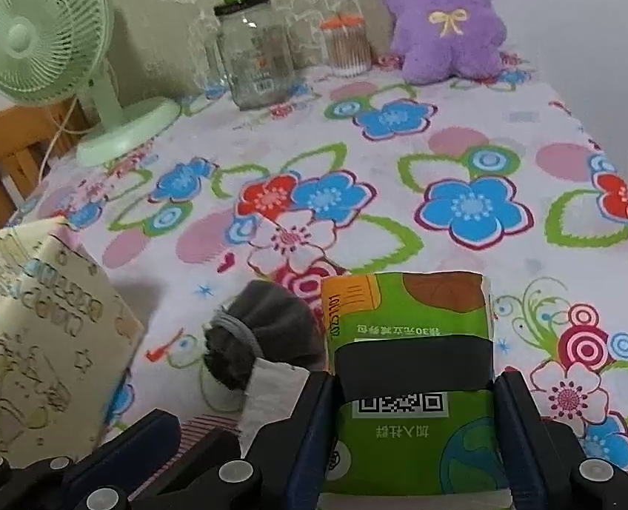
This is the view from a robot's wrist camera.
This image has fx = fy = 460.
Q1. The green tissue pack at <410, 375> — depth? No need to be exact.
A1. 0.11m

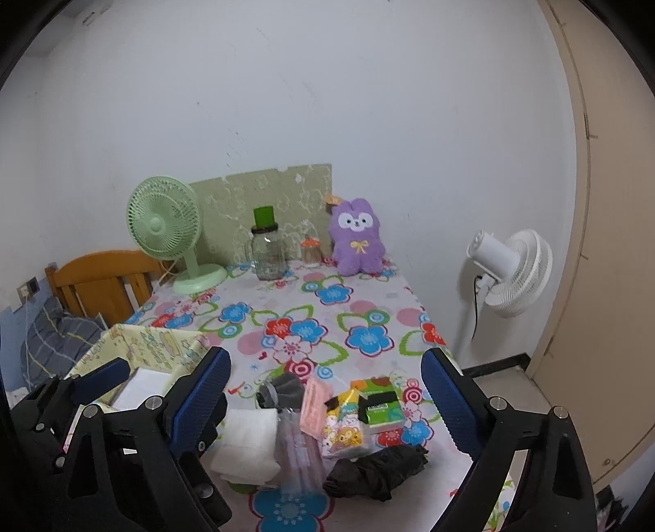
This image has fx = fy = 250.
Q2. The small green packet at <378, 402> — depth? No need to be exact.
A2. 0.26m

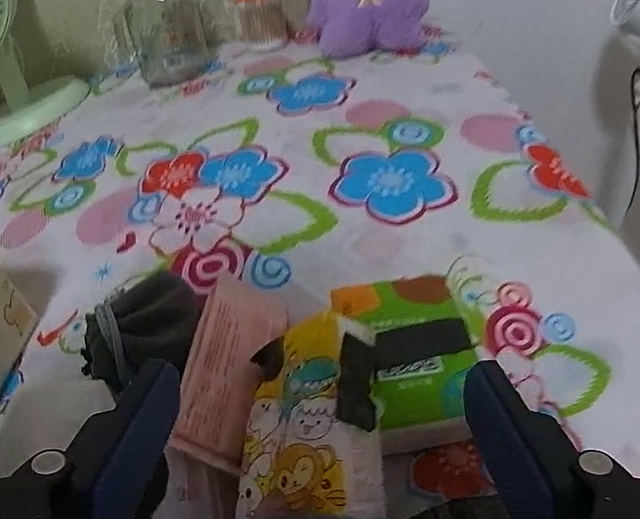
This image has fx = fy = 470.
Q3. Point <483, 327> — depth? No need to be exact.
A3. 0.21m

